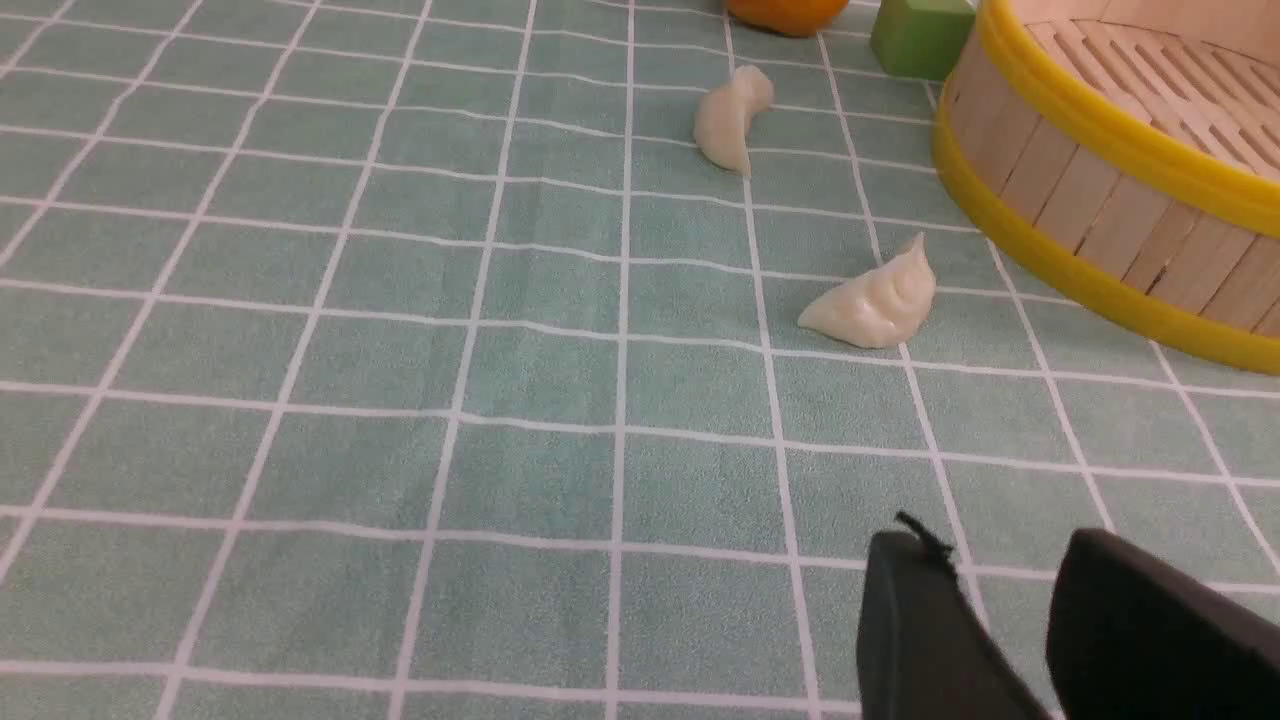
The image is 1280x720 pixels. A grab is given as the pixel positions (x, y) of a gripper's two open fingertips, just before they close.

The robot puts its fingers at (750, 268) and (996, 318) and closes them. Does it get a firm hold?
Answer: Yes

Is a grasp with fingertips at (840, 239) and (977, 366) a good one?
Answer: Yes

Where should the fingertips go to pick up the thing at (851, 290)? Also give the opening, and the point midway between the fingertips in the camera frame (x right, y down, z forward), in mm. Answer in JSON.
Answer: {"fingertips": [[831, 272], [931, 347]], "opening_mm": 45, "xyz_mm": [80, -22, 309]}

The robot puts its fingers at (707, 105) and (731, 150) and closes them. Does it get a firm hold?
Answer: No

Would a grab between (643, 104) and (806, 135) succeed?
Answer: Yes

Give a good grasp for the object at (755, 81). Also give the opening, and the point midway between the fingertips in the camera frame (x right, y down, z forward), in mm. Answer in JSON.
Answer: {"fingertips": [[674, 105], [774, 131]], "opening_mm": 44, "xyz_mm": [33, -107, 382]}

